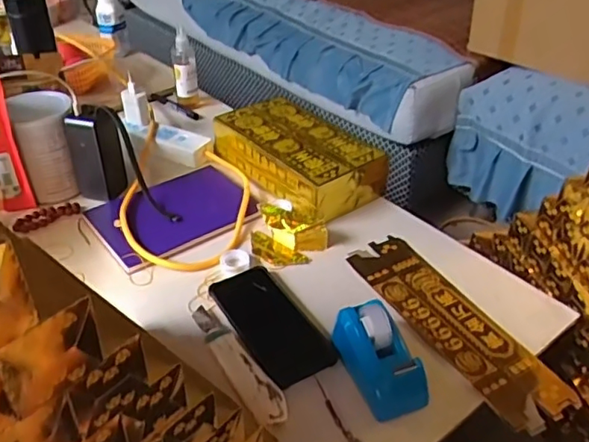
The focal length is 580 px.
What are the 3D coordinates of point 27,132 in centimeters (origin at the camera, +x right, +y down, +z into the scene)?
(-36.0, -11.9, 76.2)

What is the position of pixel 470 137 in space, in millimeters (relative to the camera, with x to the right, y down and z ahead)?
(451, -215, 1498)

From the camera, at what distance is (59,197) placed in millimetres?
837

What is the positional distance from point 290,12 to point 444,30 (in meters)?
0.468

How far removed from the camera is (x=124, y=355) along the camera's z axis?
27.5 cm

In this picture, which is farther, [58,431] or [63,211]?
[63,211]

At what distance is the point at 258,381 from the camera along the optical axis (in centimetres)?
56.4

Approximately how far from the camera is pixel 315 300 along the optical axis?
67.8cm

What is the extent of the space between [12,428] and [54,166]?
63.8 cm

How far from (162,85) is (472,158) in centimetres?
82.5

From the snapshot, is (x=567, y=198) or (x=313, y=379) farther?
(x=567, y=198)

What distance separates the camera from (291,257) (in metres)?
0.743

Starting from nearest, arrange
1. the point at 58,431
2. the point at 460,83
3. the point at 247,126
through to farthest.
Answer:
the point at 58,431 → the point at 247,126 → the point at 460,83

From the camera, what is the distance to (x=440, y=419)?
0.551m

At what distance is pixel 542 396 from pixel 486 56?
44.05 inches

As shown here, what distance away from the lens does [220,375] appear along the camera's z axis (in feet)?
1.882

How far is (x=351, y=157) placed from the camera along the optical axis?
2.689 ft

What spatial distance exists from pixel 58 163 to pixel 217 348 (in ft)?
1.295

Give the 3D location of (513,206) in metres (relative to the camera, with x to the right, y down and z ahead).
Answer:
(0.543, -0.036, 1.457)

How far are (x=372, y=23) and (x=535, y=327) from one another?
1.199m

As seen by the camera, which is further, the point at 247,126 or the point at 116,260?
the point at 247,126

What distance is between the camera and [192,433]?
1.169 feet

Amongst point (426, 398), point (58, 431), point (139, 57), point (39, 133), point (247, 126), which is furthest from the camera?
point (139, 57)
